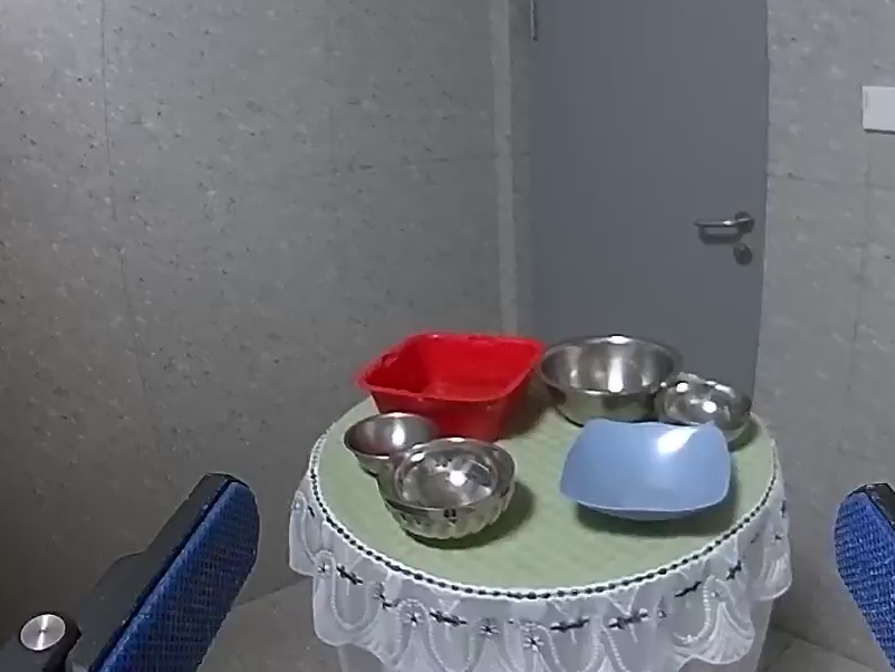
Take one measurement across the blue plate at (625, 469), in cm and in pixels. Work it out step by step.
Actual size ≈ 17.5 cm
Edge pixels: (562, 467), (732, 474)
Size in the image = √((732 − 562)² + (474 − 467)²) = 170 px
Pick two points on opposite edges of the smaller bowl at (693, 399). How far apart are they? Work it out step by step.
Actual size ≈ 11.5 cm
Edge pixels: (662, 390), (752, 424)
Size in the image = √((752 − 662)² + (424 − 390)²) = 96 px
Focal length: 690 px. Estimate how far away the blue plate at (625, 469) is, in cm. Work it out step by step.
Depth = focal length × actual size ÷ size in the image = 690 × 17.5 ÷ 170 = 71.0 cm
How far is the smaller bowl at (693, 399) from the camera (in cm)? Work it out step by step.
Depth = focal length × actual size ÷ size in the image = 690 × 11.5 ÷ 96 = 82.7 cm
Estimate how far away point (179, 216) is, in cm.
134.4
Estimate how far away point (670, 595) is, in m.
0.604
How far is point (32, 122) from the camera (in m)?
1.092
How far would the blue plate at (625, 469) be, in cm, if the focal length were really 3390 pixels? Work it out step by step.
Depth = focal length × actual size ÷ size in the image = 3390 × 17.5 ÷ 170 = 349.0 cm
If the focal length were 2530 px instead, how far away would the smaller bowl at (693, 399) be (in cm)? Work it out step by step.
Depth = focal length × actual size ÷ size in the image = 2530 × 11.5 ÷ 96 = 303.1 cm
